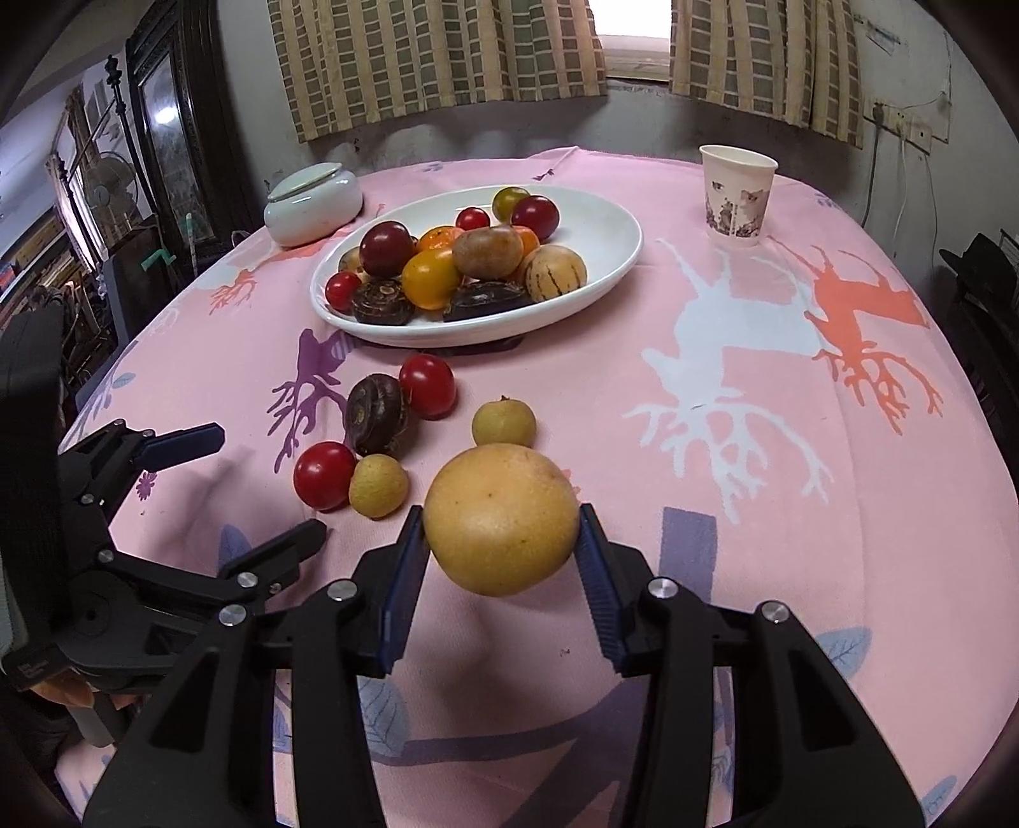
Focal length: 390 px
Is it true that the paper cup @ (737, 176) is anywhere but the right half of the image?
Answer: No.
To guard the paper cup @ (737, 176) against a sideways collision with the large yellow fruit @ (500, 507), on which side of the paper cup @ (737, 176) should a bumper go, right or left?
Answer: Left.
